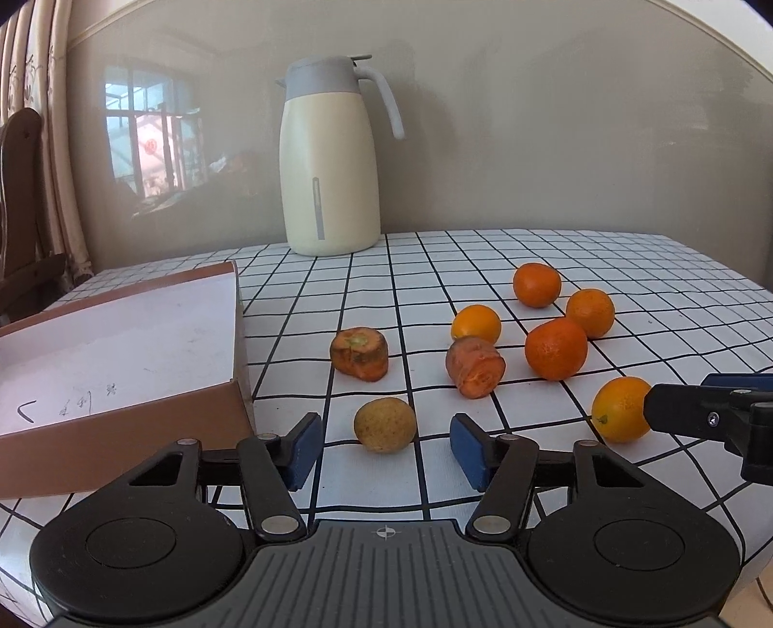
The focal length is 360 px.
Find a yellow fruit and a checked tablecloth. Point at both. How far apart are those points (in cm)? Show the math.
Yellow fruit: pixel (385, 425), depth ≈ 15.5 cm
Checked tablecloth: pixel (579, 270), depth ≈ 37.6 cm
Gap across the image ≈ 25.4 cm
Depth gap = 37.6 - 15.5 = 22.1 cm
Distance = √(gap across the image² + depth gap²) = √(25.4² + 22.1²) = 33.7 cm
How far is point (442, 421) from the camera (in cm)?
18.1
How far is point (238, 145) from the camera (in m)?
0.505
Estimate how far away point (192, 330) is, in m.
0.284
